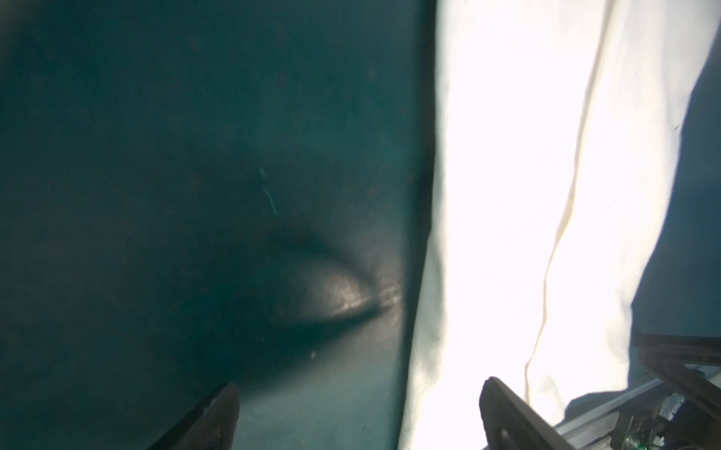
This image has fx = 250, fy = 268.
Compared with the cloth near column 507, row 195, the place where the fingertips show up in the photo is lower.
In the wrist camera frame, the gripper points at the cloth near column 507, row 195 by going up.
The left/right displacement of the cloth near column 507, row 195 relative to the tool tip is 7.7 centimetres to the right.
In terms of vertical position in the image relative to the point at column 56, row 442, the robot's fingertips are further up.
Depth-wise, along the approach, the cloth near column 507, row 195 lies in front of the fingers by 5.7 centimetres.
